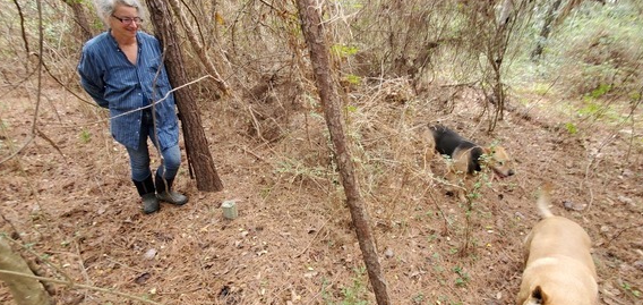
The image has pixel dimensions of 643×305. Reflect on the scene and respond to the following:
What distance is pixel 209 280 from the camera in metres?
2.43

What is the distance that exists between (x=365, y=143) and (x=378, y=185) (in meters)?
0.54

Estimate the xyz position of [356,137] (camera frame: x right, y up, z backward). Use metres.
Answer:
(0.37, 0.16, -2.97)

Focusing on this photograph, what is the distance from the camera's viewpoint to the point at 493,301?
8.47 ft

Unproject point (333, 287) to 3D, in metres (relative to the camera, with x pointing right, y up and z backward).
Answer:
(0.11, -1.21, -2.49)

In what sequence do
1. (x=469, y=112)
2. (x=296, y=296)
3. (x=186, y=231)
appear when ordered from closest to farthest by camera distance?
(x=296, y=296)
(x=186, y=231)
(x=469, y=112)

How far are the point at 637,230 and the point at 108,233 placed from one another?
5.85 metres

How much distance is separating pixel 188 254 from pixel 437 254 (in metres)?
2.51

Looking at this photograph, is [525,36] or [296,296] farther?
[525,36]

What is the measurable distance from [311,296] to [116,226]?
217 centimetres

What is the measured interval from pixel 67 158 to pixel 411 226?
477 centimetres

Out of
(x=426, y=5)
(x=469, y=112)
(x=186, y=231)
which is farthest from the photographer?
(x=469, y=112)

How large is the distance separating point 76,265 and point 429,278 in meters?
3.22

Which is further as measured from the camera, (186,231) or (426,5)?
(426,5)

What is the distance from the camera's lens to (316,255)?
2.77 meters

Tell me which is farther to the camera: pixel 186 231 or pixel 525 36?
pixel 525 36

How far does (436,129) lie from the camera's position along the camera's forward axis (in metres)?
4.69

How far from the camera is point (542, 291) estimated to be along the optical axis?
1924mm

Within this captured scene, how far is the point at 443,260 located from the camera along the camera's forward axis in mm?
2883

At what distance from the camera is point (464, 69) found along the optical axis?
4884 millimetres

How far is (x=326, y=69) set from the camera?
4.94ft

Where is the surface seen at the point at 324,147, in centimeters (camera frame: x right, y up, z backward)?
(4, 6, -347)

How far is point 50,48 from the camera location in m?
2.86
